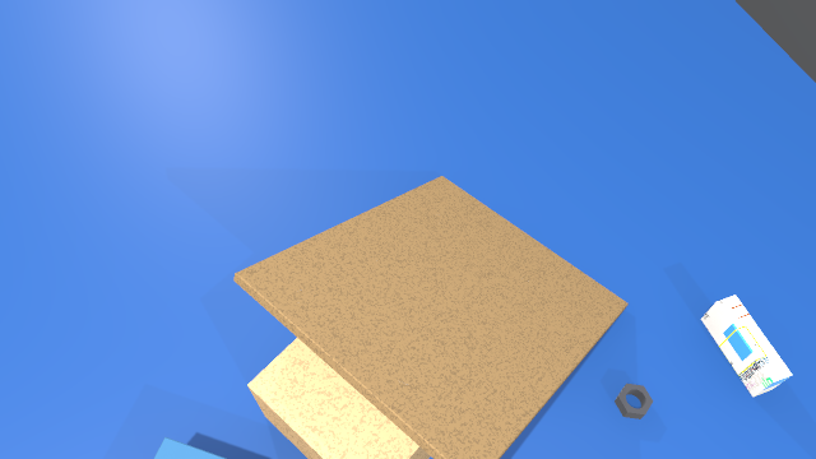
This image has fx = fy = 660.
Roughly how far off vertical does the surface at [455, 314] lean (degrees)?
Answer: 64 deg.
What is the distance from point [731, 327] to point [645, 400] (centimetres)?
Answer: 6.4 cm.
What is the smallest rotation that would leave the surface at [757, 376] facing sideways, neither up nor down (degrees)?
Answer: 0 deg.
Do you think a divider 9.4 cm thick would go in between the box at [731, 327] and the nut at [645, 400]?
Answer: No.
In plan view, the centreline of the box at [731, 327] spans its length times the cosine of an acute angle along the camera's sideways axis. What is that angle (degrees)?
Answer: 70 deg.
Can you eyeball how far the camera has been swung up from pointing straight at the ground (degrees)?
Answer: 33 deg.
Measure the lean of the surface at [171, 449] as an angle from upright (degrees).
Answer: 90 deg.
